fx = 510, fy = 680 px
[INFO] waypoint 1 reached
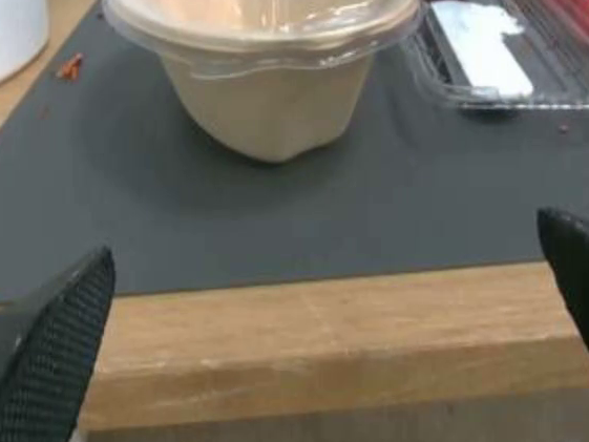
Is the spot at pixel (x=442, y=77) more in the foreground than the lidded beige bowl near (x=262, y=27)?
No.
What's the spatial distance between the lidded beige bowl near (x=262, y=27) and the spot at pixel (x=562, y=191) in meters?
0.149
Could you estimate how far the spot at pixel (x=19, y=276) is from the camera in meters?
0.219
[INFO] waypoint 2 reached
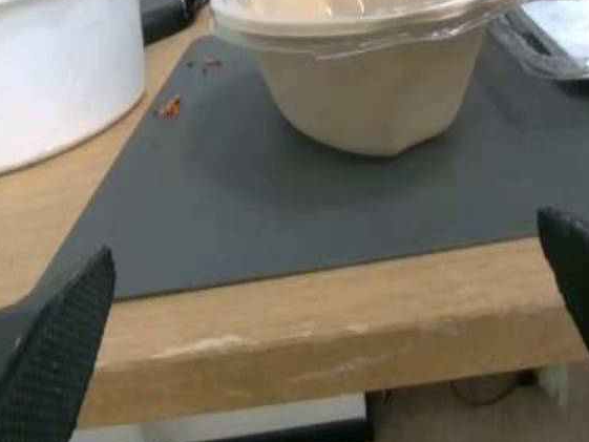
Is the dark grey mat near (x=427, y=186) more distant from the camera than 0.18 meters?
Yes.
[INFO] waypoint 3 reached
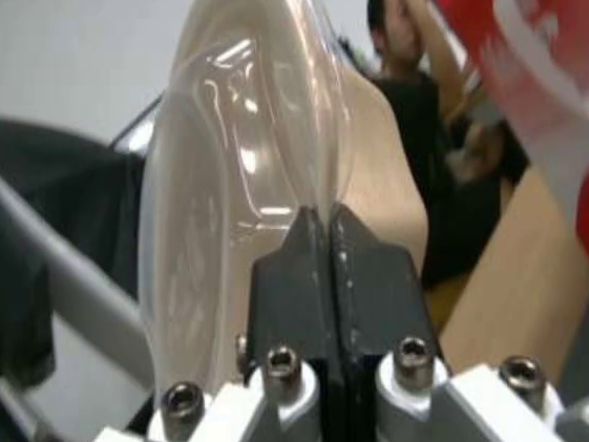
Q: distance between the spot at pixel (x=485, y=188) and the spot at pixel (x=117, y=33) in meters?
1.952
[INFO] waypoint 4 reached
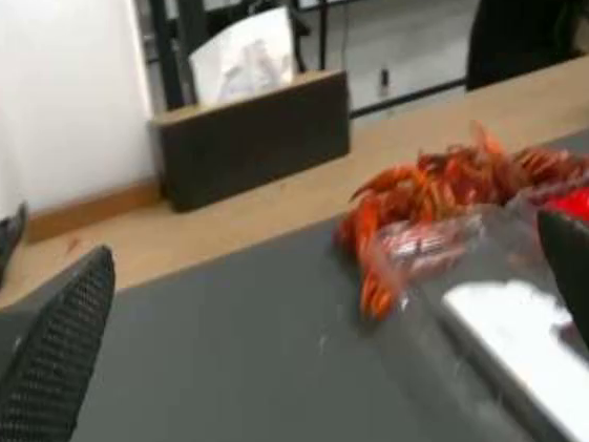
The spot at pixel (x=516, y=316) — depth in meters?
0.286
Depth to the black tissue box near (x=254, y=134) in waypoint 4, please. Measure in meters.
0.578
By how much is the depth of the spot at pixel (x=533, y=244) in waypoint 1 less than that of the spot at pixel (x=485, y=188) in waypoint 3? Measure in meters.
1.482
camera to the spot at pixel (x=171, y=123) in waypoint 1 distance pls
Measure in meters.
0.308
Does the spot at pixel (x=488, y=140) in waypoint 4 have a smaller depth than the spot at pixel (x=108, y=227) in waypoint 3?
Yes.
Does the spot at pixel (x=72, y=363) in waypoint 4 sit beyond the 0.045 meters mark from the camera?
Yes.
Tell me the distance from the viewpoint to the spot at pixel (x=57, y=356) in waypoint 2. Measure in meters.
0.093
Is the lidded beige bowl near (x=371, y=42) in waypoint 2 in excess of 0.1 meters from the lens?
Yes.
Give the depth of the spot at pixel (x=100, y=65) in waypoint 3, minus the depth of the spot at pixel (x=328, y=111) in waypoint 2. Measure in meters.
2.334
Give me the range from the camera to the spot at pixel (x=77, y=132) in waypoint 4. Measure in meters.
0.574
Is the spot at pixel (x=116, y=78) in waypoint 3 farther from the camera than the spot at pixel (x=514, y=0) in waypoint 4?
Yes.
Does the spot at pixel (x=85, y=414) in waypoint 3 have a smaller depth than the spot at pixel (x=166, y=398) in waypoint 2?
No.
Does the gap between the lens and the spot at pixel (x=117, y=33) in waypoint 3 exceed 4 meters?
No.
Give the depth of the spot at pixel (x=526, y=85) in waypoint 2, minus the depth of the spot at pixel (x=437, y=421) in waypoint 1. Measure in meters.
-0.765
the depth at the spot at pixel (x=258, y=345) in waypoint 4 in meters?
0.334
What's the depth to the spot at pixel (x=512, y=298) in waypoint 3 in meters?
0.655
